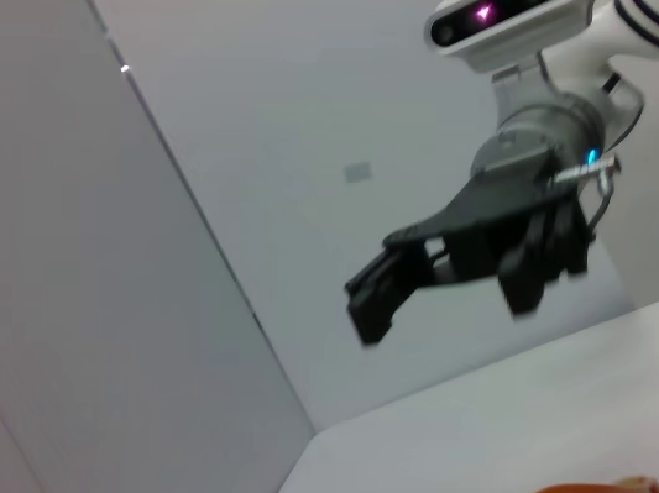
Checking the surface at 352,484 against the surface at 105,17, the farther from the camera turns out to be the surface at 105,17.
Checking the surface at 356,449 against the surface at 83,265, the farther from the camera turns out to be the surface at 356,449.
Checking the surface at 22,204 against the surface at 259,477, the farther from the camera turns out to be the surface at 259,477.
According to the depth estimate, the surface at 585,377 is 693 mm from the camera.
